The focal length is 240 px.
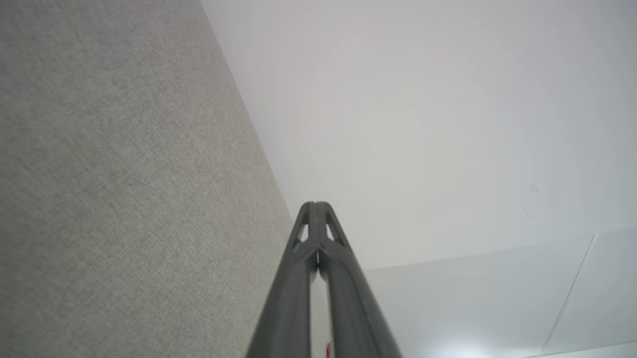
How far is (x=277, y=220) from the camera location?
0.41 m

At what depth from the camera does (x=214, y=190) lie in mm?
251

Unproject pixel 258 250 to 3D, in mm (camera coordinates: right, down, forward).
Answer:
(-75, 101, 315)

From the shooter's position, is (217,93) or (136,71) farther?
(217,93)

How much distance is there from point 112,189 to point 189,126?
100 millimetres

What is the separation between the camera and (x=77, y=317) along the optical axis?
0.12m

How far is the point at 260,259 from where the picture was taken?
1.024 ft

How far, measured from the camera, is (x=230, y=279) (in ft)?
0.80

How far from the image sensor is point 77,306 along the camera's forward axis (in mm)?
122

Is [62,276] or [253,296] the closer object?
[62,276]

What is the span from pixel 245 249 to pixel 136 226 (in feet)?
0.45

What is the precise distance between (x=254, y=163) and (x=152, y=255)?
0.682 feet

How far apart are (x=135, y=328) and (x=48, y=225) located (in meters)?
0.08

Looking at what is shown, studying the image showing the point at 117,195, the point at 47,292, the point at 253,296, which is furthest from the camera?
the point at 253,296

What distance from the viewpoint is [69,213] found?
0.416ft

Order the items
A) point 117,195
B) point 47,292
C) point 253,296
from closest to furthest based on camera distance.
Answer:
point 47,292 < point 117,195 < point 253,296

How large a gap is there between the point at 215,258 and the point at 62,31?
201 millimetres

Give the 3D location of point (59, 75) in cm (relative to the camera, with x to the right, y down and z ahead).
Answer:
(-15.0, -5.7, 13.4)

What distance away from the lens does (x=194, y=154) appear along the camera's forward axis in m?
0.23

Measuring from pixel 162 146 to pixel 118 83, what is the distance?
5.4 cm

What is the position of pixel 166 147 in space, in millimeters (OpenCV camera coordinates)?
(-124, -21, 201)

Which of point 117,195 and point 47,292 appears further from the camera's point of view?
point 117,195

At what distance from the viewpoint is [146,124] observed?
186mm
